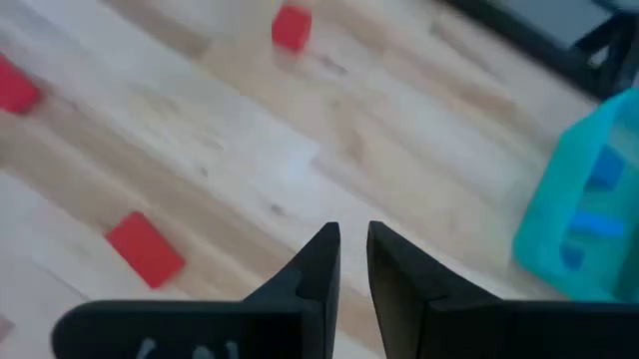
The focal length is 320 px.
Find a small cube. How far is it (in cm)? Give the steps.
Position in the image: (609, 165)
Edge pixels: (600, 189), (615, 152)
Size in the image = √((615 − 600)² + (189 − 152)²) = 40 px
True size ≈ 4.3 cm
Depth = focal length × true size ÷ size in the image = 320 × 4.3 ÷ 40 = 34.4 cm
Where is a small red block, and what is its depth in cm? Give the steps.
Position in the image: (292, 23)
Edge pixels: (274, 18), (308, 35)
Size in the image = √((308 − 274)² + (35 − 18)²) = 38 px
True size ≈ 3.8 cm
Depth = focal length × true size ÷ size in the image = 320 × 3.8 ÷ 38 = 32.0 cm
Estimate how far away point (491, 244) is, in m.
0.325
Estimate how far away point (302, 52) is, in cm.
34.6
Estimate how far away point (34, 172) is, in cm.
28.5
